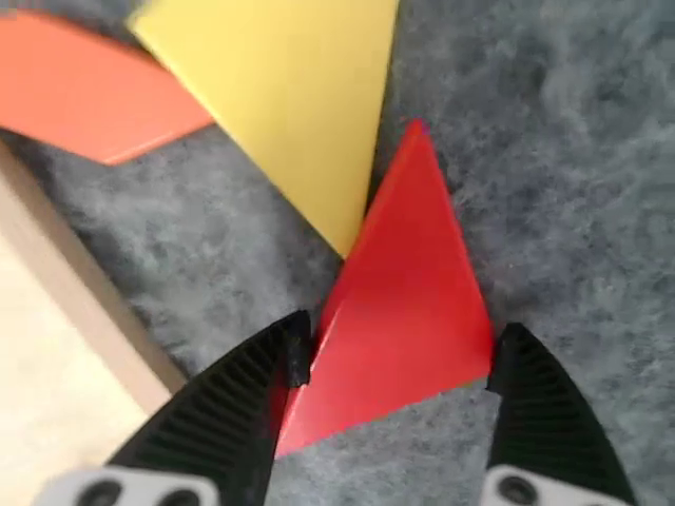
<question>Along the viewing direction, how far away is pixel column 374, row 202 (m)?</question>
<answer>0.111 m</answer>
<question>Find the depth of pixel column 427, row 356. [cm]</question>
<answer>11.7 cm</answer>
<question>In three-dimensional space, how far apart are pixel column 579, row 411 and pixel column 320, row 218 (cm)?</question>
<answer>6.5 cm</answer>
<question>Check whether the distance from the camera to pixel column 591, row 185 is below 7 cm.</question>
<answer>no</answer>
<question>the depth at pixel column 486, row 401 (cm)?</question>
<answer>13.8 cm</answer>
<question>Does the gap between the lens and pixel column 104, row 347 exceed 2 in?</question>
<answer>yes</answer>
